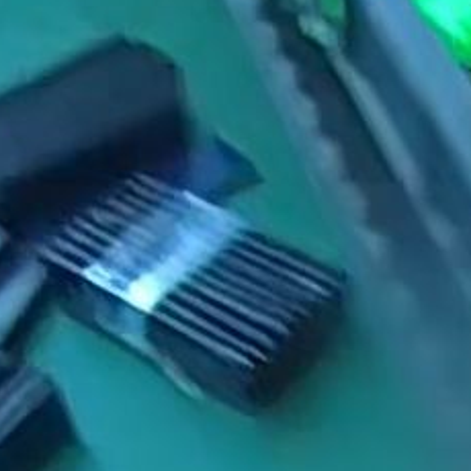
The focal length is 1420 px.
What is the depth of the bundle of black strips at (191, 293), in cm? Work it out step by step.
Edge pixels: (61, 222), (313, 366)
Real size ≈ 10.7 cm
Apparent size = √((313 − 61)² + (366 − 222)²) = 290 px
Depth = focal length × real size / apparent size = 1420 × 10.7 / 290 = 52.4 cm
